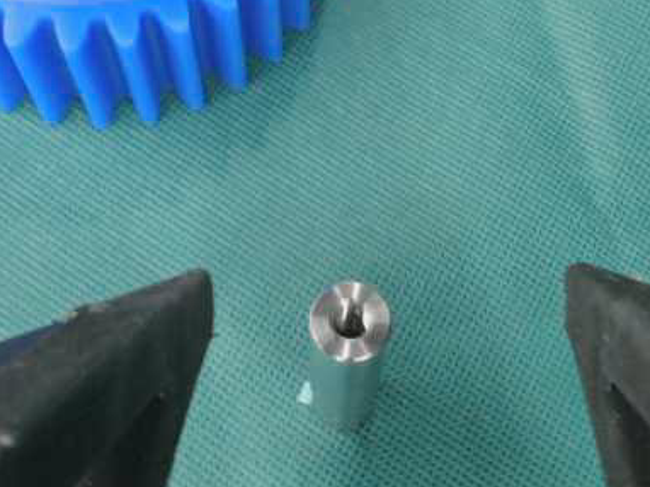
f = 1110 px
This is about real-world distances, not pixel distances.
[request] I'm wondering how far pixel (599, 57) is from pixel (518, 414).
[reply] ~6.7 cm
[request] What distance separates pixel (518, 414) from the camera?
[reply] ~17.2 cm
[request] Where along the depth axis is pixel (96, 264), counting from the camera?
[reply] ~18.0 cm
